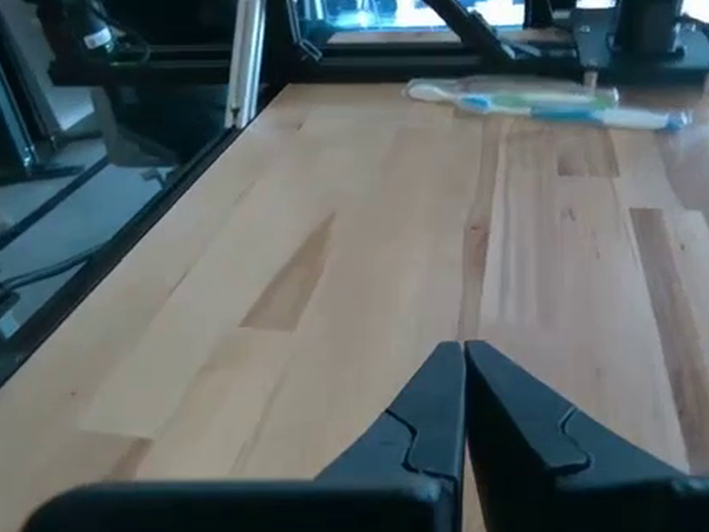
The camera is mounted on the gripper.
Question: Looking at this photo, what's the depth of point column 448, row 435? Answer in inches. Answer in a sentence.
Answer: The range from the camera to point column 448, row 435 is 2.6 in.

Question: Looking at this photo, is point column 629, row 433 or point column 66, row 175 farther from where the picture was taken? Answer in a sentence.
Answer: Of the two, point column 629, row 433 and point column 66, row 175, the farther is point column 66, row 175.

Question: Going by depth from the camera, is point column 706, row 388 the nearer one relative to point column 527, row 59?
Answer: Yep.

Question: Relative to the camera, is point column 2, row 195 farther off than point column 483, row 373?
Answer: Yep.

